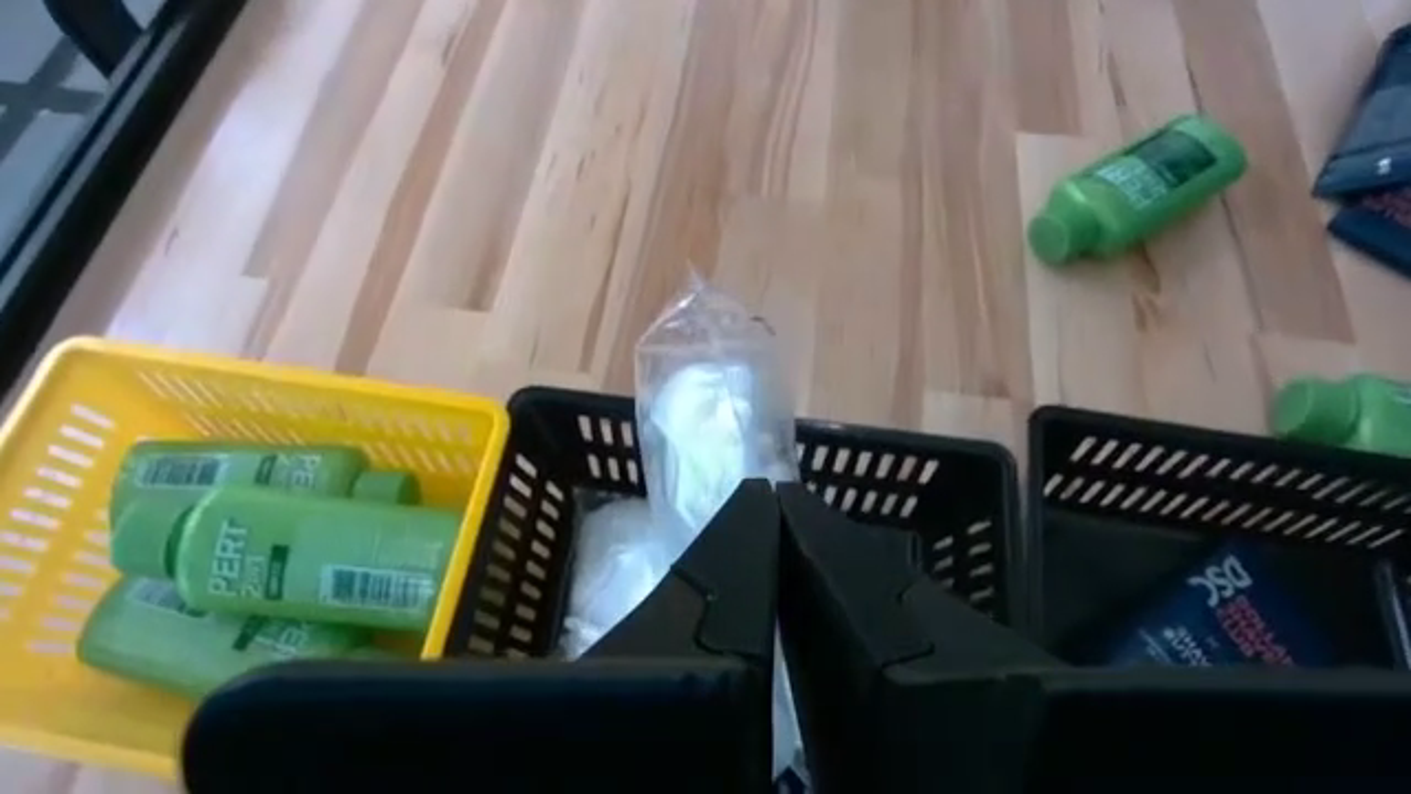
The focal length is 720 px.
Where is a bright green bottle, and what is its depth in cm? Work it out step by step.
Pixel: (1154, 179)
Endpoints: (1032, 248), (1234, 139)
Size in pixels = √((1234 - 1032)² + (248 - 139)²) = 230 px
Actual size ≈ 9.9 cm
Depth = focal length × actual size / size in pixels = 720 × 9.9 / 230 = 31.0 cm
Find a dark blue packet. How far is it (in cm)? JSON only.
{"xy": [1226, 620], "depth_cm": 22.6}
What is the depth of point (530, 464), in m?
0.226
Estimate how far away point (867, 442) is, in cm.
21.7
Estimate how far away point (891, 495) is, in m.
0.240
